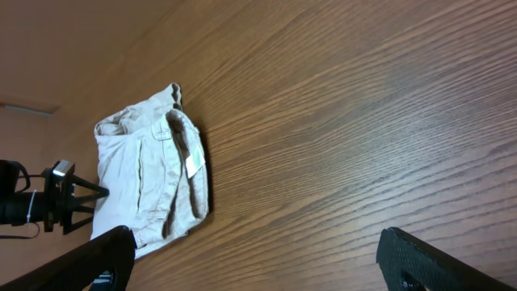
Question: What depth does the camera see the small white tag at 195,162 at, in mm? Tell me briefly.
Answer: Estimated at 445 mm.

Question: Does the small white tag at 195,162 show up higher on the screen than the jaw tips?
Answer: Yes.

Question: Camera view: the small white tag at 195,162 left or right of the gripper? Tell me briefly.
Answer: Left.

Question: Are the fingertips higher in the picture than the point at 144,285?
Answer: Yes.

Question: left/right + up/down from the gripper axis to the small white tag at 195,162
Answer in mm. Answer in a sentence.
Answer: Move the gripper 106 mm to the left and 141 mm down.

